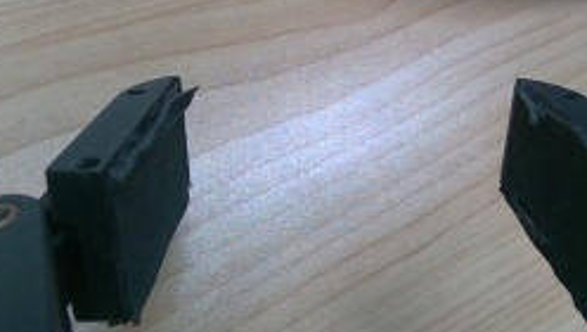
how far away is point (287, 297) from point (107, 295)
Use millimetres. A rough figure will do. Answer: about 50 mm
Which sits in front relative to the camera, point (467, 88) or point (107, 295)? Answer: point (107, 295)
How much distance separates the camera from point (287, 297)? Use millimetres. A rough figure will do. Answer: about 118 mm
Tell me the distance between point (450, 77) and point (256, 167). Use millimetres. A rough figure will do. Answer: about 69 mm
Estimate, in the real 3D scene, the distance from point (420, 326) to point (467, 88). Use millimetres. A rough figure will do. Answer: about 73 mm
Quick one: point (420, 326) nearer the lens than point (446, 157)? Answer: yes
